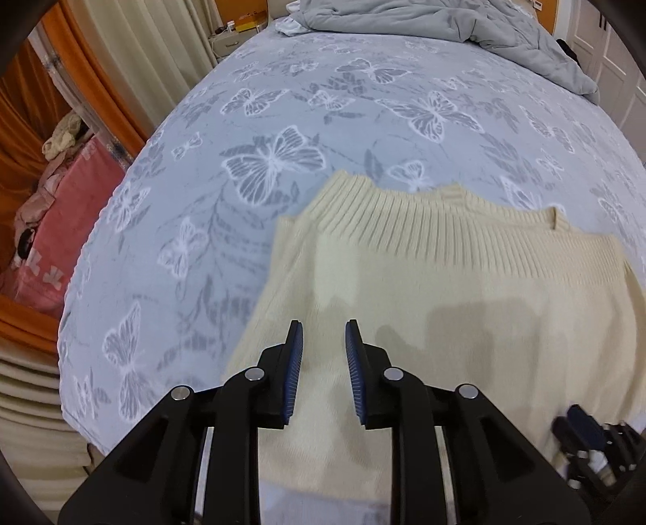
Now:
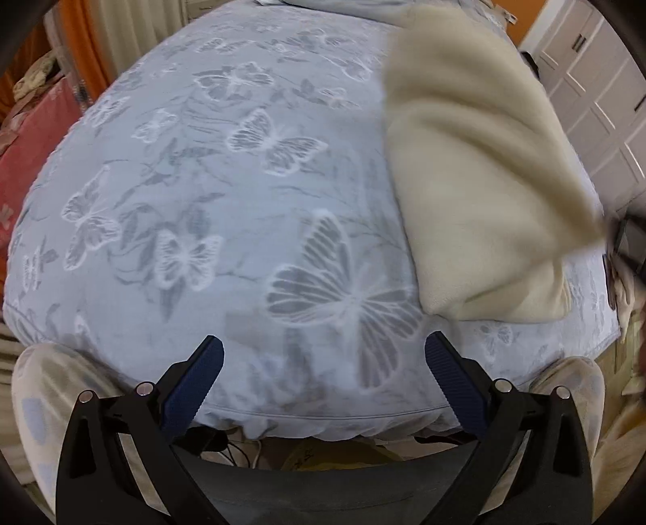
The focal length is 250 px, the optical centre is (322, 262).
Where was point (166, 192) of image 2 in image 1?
[214, 366]
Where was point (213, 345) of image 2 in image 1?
on the gripper
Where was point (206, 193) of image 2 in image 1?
hidden
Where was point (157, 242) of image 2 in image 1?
hidden
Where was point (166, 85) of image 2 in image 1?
[189, 173]
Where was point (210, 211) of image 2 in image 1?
hidden
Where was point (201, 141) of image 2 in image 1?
[243, 287]
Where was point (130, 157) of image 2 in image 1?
[160, 297]
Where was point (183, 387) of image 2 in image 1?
on the gripper
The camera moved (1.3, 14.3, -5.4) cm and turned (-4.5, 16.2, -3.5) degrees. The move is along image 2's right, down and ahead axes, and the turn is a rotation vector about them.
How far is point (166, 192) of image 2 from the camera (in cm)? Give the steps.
Match in image 1: (214, 366)
Lens distortion: too large to triangulate
Estimated depth ≈ 21.6 cm
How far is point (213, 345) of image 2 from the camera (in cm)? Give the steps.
Match in image 1: it moves with the camera, so can't triangulate
Estimated depth ≈ 10.1 cm
